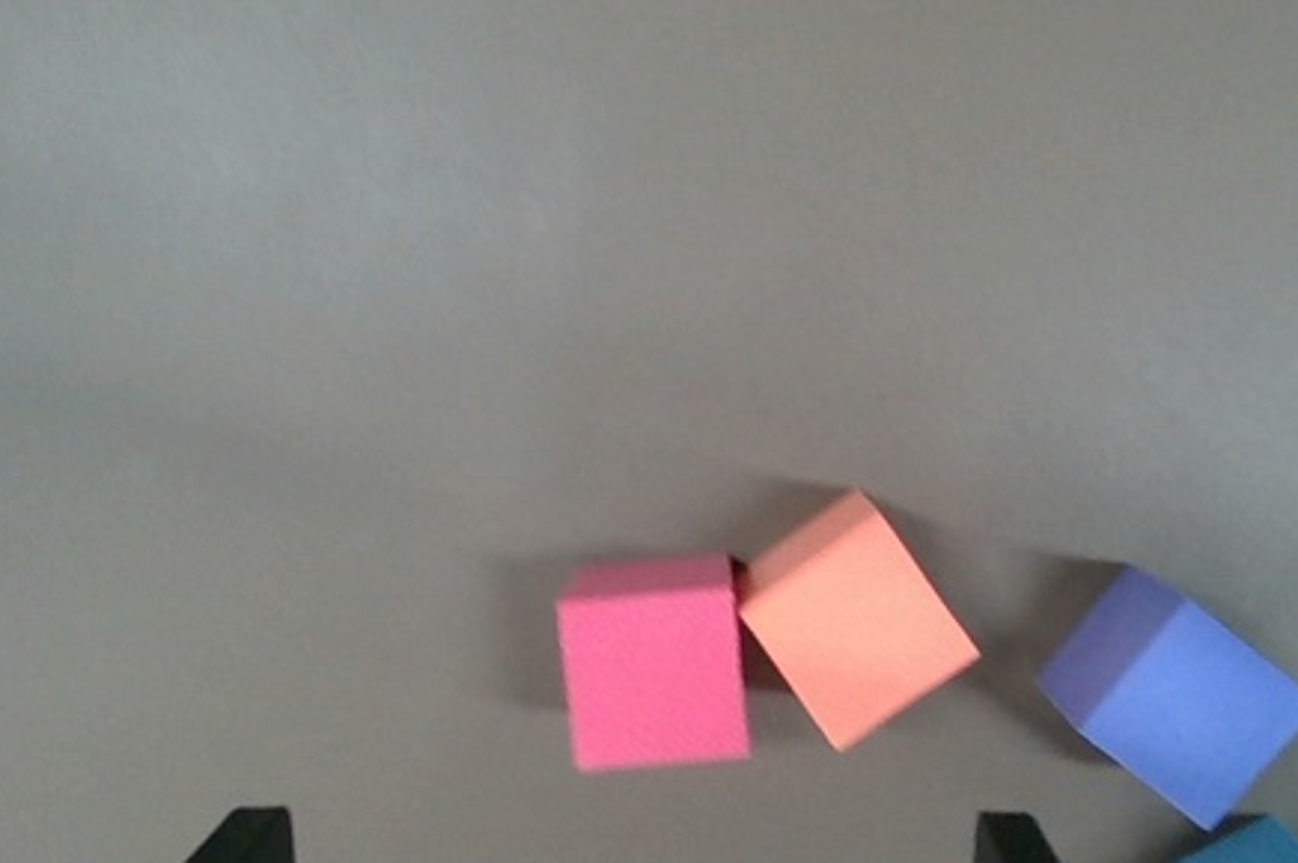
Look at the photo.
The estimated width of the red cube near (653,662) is 6 cm.
